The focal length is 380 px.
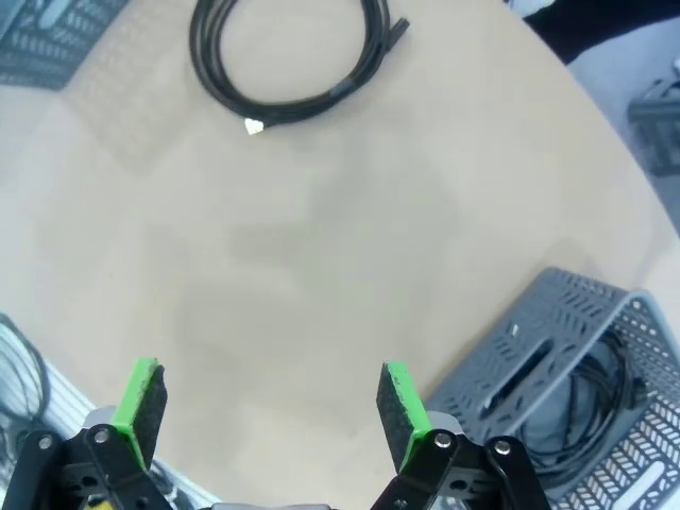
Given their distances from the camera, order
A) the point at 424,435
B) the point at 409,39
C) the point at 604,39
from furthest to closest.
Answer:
the point at 604,39, the point at 409,39, the point at 424,435

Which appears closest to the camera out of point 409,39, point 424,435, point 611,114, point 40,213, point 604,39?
point 424,435

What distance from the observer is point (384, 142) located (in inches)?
12.23

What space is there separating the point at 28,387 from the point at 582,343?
1.926 ft

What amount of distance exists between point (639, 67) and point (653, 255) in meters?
1.298

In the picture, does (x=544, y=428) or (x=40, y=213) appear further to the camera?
(x=544, y=428)

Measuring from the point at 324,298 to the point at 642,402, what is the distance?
385 mm

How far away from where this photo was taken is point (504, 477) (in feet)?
0.255

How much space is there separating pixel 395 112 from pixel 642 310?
0.838 ft

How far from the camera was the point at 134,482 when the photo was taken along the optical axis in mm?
68

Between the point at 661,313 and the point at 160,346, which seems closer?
the point at 661,313

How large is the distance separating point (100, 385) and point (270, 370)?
0.661 feet

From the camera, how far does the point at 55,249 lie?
1.064 ft

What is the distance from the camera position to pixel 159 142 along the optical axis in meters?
0.307

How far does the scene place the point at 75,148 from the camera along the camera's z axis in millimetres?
305

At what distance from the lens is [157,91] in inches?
11.71

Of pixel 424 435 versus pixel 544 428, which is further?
pixel 544 428

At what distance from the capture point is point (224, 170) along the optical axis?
313mm

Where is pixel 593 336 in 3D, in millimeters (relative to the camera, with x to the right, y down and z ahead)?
(167, 47, 214)

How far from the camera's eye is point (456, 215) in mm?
323

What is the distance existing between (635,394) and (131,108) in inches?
23.83

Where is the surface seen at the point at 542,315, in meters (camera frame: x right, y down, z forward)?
(0.167, 0.041, 0.288)

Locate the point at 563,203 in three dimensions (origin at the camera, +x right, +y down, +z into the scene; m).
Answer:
(0.211, -0.058, 0.320)
